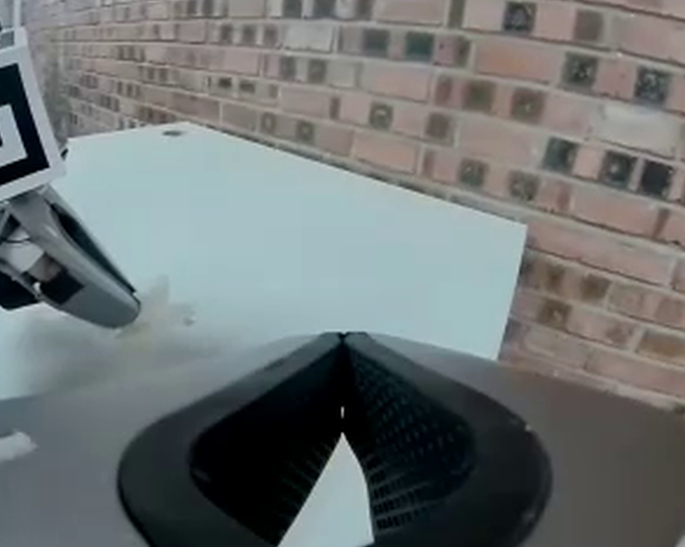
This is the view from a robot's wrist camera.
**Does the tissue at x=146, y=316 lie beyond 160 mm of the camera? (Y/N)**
Y

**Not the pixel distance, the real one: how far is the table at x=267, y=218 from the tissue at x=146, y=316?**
201 mm

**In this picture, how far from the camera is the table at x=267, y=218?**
421 mm

